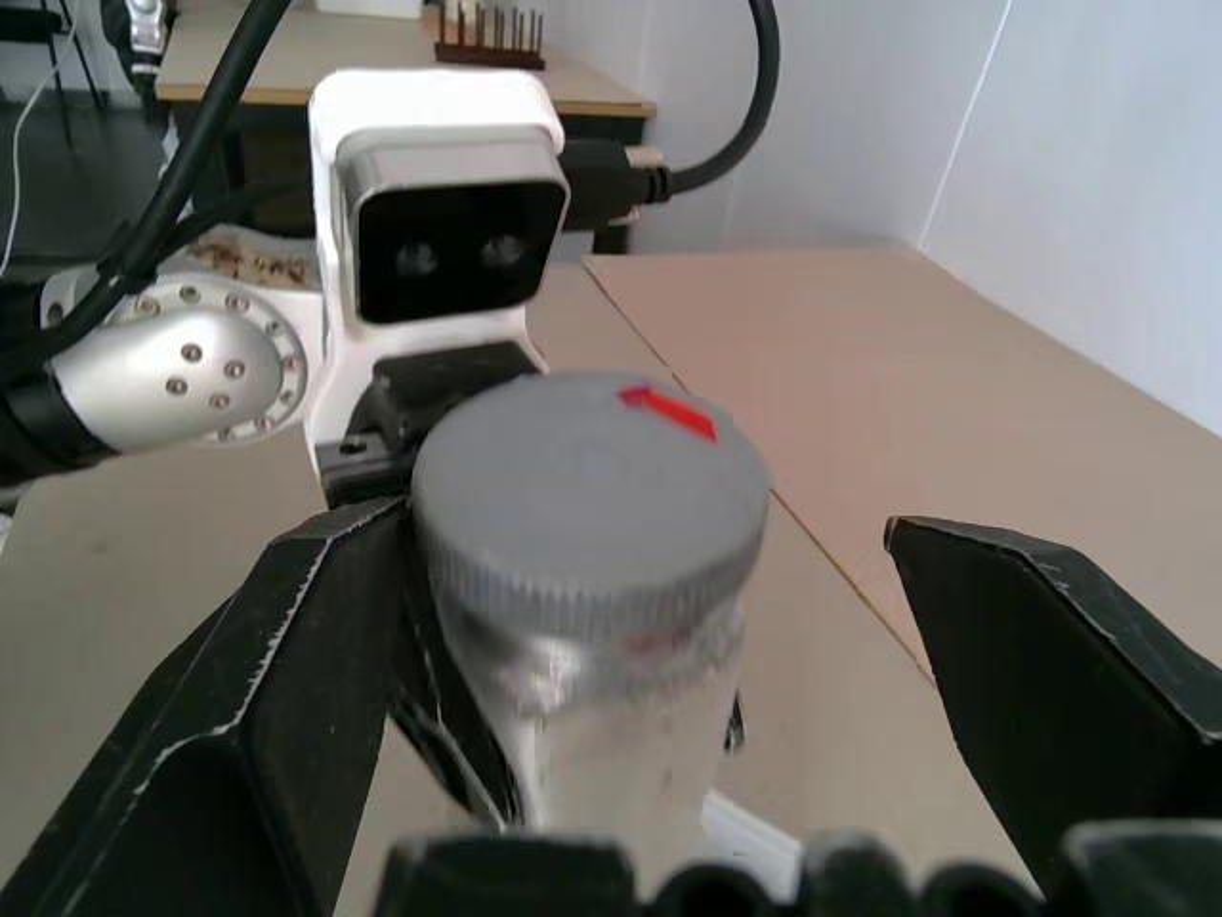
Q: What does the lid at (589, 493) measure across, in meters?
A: 0.046 meters
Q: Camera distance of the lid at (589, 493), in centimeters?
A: 9.9 centimeters
